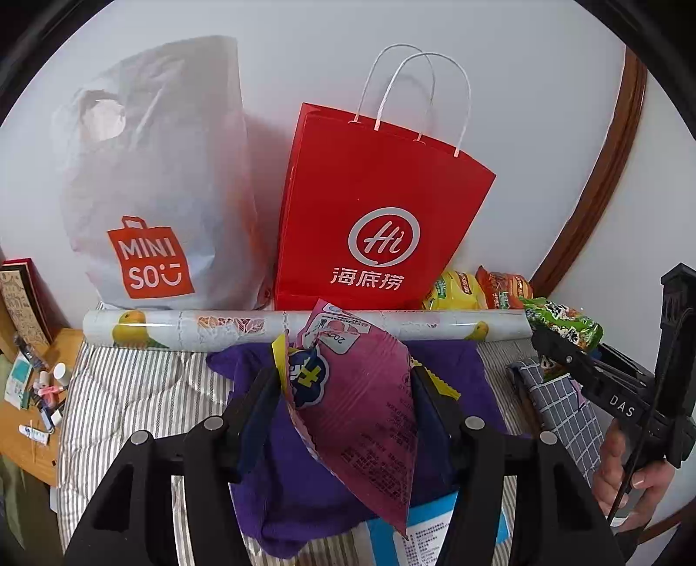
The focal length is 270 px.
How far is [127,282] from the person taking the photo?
0.23 metres

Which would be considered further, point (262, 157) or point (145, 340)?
point (262, 157)

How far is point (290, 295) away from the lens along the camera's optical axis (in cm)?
34.2

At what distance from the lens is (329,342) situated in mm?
111

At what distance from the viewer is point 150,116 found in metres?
0.11

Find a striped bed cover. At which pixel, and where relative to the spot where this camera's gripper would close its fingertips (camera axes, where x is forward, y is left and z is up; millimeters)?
[144, 401], offset (100, 230, -80)

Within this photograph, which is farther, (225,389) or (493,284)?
(493,284)

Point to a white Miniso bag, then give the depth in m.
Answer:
[152,196], 0.168 m

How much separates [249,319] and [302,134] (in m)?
0.20

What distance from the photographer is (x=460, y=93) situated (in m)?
0.27

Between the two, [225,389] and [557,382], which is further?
[557,382]

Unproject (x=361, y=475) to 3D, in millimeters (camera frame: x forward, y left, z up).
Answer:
(92, -8, -70)

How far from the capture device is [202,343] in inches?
10.69

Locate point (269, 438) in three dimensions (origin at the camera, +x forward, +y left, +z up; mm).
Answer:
(249, 77, -144)

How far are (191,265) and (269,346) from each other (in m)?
0.13

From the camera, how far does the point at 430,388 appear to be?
0.09 metres

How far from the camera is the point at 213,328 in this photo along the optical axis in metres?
0.27

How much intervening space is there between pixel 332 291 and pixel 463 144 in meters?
0.31

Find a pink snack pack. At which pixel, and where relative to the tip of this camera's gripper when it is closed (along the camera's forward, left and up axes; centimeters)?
[361, 418], offset (-3.3, -0.8, -1.1)

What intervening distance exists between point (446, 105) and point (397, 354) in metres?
0.37

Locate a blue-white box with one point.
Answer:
(435, 527)
